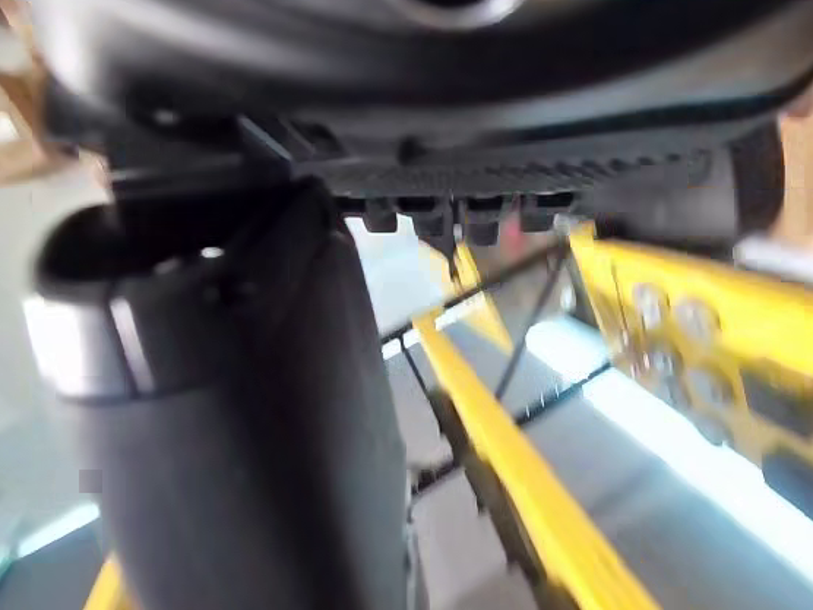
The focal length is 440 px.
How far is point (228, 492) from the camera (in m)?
0.051
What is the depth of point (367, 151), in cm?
6.1
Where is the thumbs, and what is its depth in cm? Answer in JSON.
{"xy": [233, 420], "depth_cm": 5.0}
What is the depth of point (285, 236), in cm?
5.5
